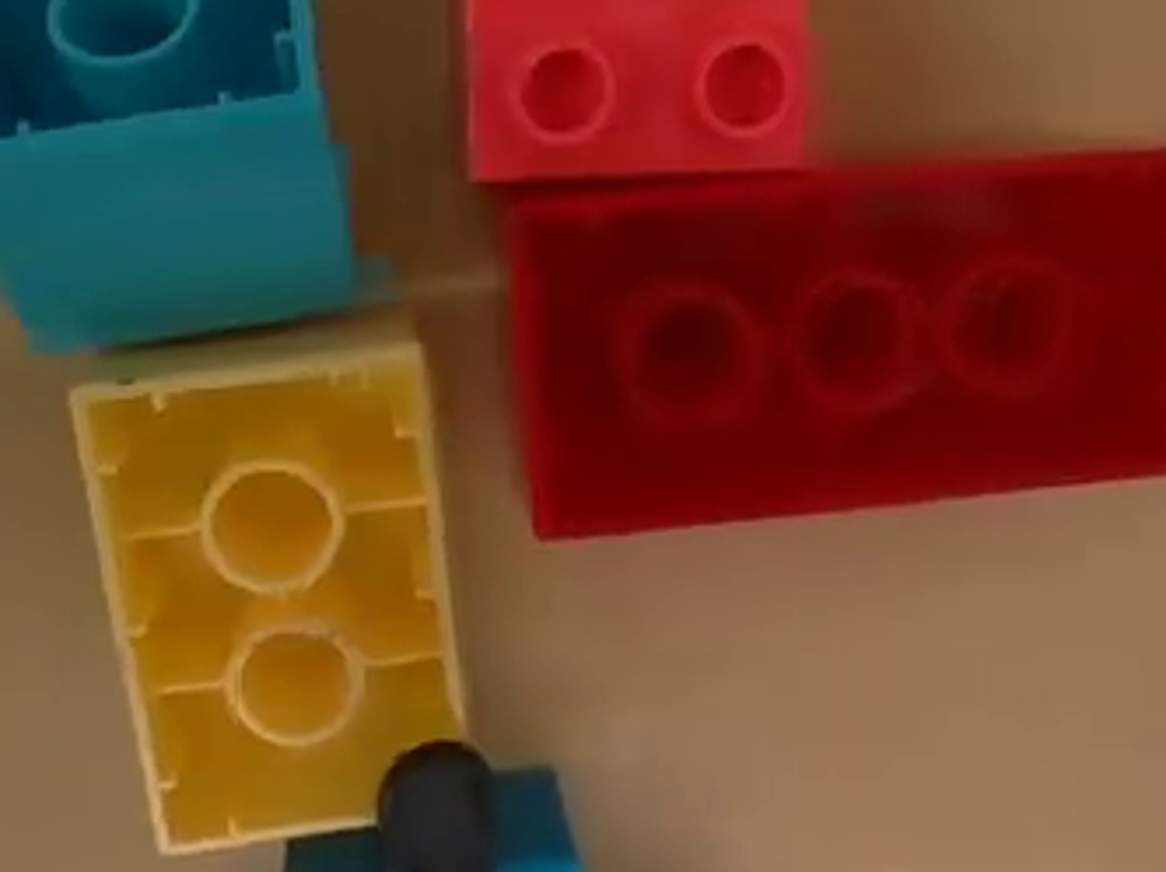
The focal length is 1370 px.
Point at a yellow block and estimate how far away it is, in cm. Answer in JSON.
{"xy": [264, 474], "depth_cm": 13.4}
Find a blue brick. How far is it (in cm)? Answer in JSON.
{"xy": [138, 169], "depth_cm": 11.5}
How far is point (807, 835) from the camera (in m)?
0.171
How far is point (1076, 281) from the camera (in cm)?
13.4
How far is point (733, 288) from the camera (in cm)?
13.2
